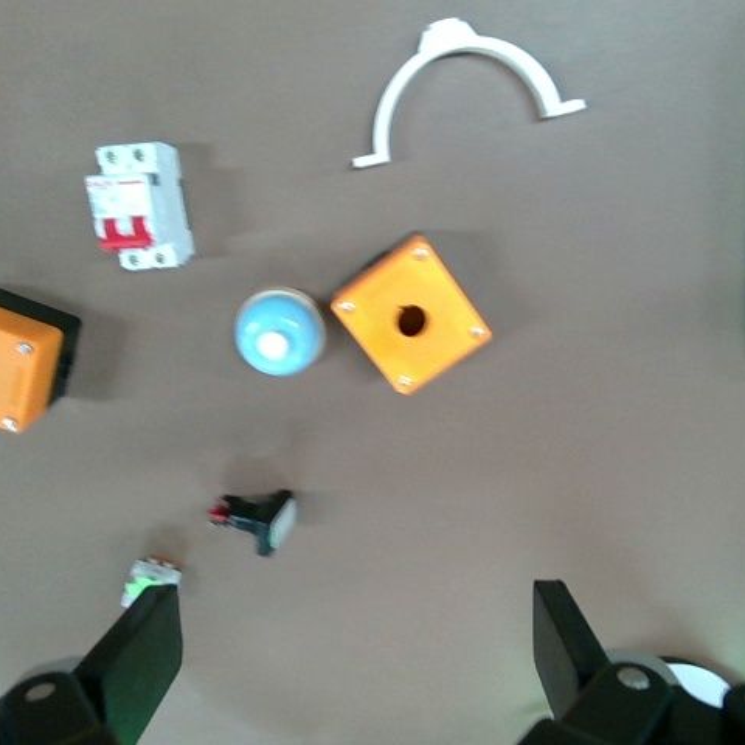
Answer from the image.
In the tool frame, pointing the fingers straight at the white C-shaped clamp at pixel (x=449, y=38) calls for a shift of 5 cm right and 24 cm up.
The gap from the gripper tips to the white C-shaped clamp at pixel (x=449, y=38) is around 35 cm.
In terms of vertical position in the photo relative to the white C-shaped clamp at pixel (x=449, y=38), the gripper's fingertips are further down.
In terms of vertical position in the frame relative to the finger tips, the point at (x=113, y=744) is further down.
